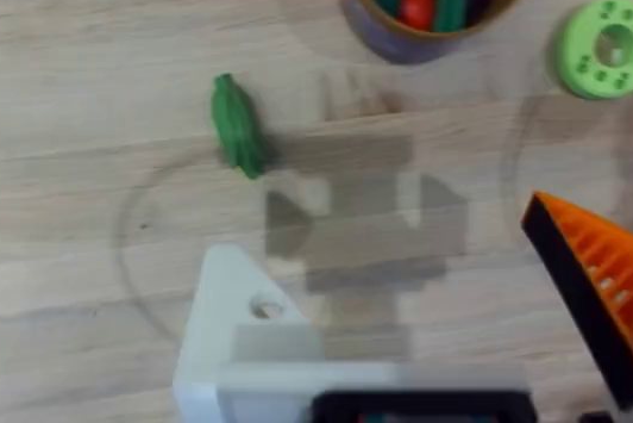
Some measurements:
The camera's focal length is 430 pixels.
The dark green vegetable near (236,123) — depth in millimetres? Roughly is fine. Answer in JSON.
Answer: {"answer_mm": 386}
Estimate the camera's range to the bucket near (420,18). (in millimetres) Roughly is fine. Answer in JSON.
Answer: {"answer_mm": 356}
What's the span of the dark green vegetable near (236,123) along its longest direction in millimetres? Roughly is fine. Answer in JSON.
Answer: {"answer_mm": 98}
